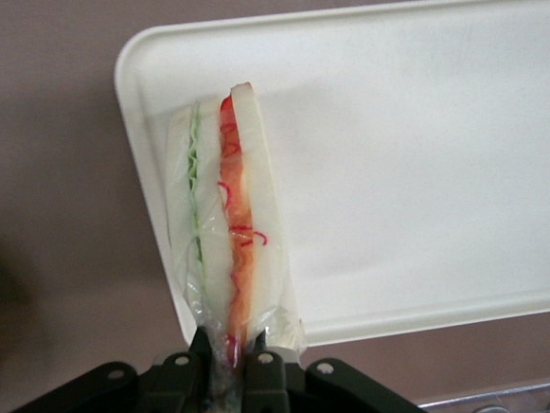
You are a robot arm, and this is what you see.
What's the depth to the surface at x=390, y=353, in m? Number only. 0.362
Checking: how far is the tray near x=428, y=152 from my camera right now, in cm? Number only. 27.6
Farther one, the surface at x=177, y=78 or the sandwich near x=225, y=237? surface at x=177, y=78
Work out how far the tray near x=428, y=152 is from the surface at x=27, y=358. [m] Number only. 0.383
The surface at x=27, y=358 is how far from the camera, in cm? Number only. 32.6
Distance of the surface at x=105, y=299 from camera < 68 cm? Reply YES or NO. YES.
